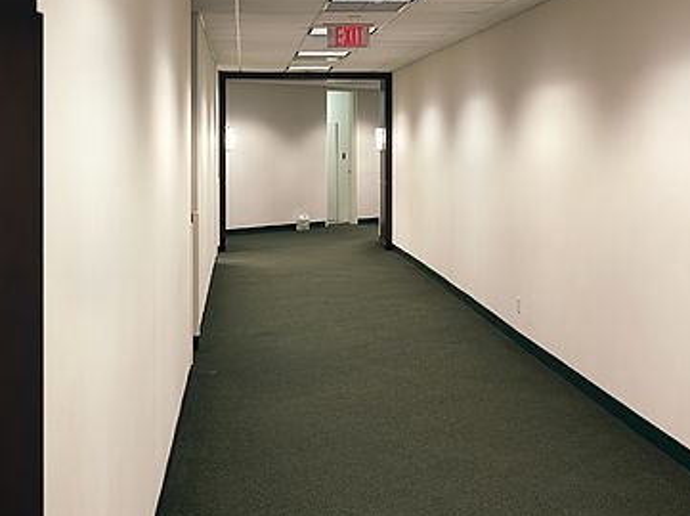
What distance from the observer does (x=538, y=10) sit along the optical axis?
671cm

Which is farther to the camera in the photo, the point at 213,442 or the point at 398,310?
the point at 398,310

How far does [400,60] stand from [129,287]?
8.70 m

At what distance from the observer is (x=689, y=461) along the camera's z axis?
14.9ft

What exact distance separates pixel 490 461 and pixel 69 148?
3.26 m

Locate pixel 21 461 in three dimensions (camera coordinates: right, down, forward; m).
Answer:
(-0.47, 0.29, 1.38)

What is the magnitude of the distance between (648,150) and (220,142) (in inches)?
307

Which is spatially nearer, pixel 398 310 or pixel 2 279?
pixel 2 279

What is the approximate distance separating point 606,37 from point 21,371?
474 centimetres

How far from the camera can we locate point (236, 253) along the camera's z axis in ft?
41.8

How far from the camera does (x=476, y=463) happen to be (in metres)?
4.64

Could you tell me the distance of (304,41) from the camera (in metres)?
8.86

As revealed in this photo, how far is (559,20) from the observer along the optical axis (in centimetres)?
625

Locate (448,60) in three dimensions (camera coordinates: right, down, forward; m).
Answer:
(1.03, -2.00, 9.64)

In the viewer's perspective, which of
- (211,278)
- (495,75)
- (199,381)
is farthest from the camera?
(211,278)

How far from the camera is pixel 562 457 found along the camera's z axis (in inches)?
187

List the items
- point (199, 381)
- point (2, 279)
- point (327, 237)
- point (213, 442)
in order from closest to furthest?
point (2, 279)
point (213, 442)
point (199, 381)
point (327, 237)

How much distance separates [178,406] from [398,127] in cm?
814

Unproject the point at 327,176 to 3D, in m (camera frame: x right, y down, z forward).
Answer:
(-0.31, -1.42, 16.60)

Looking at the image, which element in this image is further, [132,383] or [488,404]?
[488,404]

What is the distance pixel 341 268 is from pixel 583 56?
5.81 m

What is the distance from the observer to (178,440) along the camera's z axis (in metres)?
4.88

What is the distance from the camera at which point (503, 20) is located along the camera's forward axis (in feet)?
24.5
